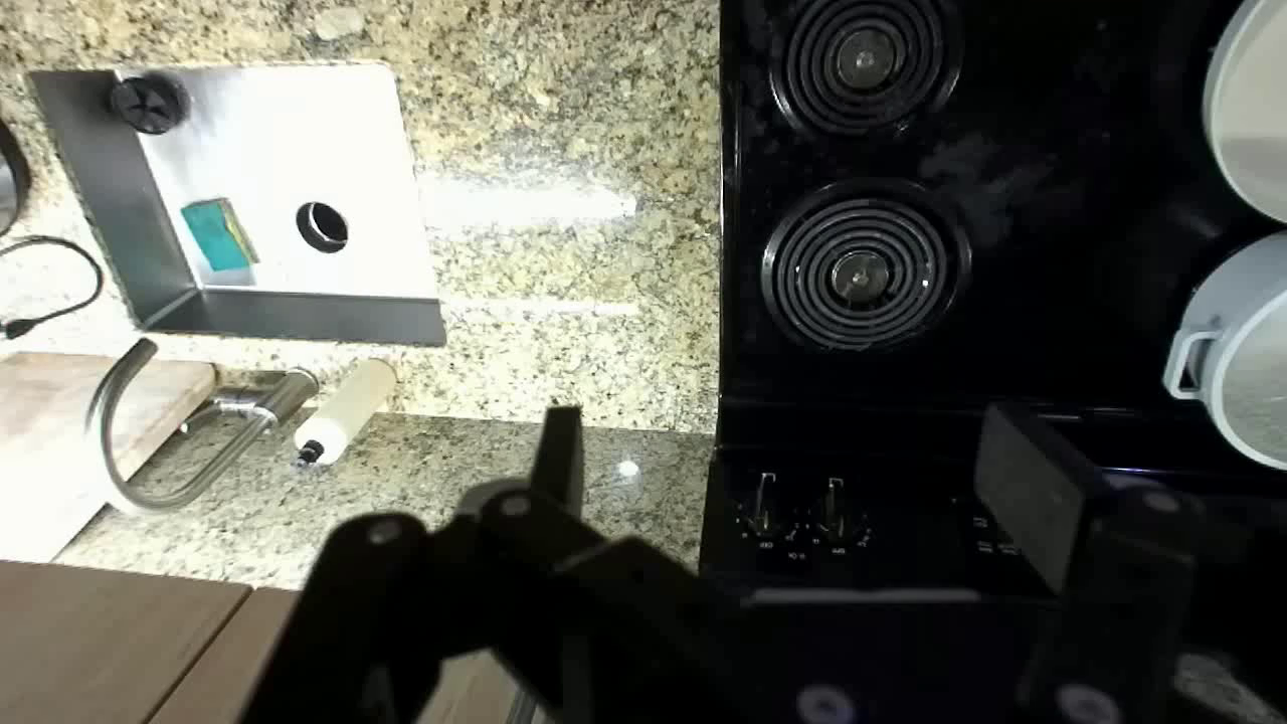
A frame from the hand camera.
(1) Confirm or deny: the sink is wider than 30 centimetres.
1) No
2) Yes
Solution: 2
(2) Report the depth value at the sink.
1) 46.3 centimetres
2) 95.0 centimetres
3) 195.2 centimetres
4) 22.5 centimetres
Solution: 2
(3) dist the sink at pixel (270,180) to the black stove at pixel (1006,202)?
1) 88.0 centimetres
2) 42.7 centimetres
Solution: 1
